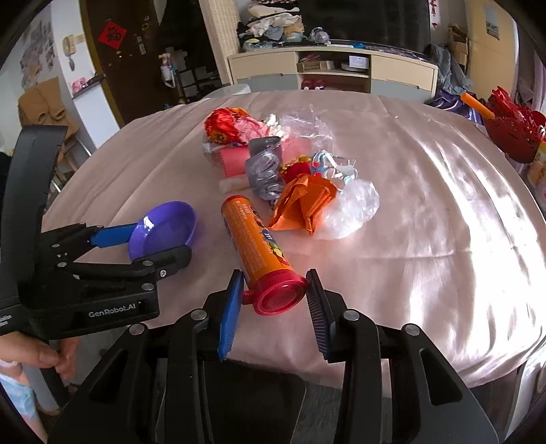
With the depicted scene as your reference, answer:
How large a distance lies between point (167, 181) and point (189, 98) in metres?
2.12

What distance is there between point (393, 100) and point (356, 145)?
0.27m

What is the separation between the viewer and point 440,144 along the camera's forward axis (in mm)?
229

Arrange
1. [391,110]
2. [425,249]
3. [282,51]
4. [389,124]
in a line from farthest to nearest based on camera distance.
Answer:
1. [282,51]
2. [391,110]
3. [389,124]
4. [425,249]

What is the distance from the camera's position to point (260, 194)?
0.616 ft

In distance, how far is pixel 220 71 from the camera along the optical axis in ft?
3.97

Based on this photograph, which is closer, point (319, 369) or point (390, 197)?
point (319, 369)

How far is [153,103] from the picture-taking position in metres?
1.81

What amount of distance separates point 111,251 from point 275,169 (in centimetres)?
19.9

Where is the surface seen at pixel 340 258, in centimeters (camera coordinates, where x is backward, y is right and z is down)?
(-14.8, 5.0, 2.5)

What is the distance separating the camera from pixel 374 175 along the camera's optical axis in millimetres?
200

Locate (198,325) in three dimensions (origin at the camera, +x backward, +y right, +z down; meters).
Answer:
(-0.069, -0.028, 0.038)

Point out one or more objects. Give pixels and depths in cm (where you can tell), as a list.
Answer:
- orange snack tube (252, 239): 12.8 cm
- purple plastic plate (163, 222): 19.6 cm
- clear bag (351, 208)

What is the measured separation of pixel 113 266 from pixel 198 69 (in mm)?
2175

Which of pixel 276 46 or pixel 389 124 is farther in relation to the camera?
pixel 276 46

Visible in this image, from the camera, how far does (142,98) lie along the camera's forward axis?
1.64 metres

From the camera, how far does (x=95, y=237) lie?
132mm

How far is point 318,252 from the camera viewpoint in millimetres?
154
